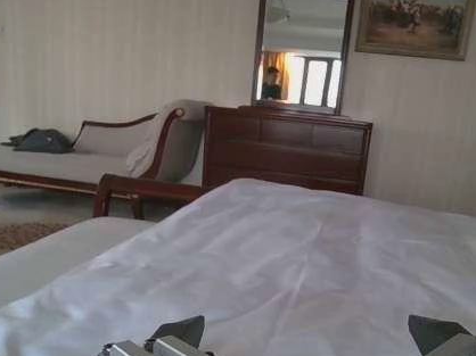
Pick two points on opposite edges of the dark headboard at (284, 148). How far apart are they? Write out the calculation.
Real span ≈ 111.5 cm
Endpoints: (205, 145), (367, 153)
Span in pixels = √((367 - 205)² + (153 - 145)²) = 162 px
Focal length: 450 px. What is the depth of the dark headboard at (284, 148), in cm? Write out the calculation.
Depth = focal length × real span / span in pixels = 450 × 111.5 / 162 = 309.7 cm
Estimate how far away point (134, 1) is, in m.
3.421
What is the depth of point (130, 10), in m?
3.441
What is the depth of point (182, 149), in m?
3.164
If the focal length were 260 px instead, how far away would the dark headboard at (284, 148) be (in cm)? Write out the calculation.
Depth = focal length × real span / span in pixels = 260 × 111.5 / 162 = 179.0 cm
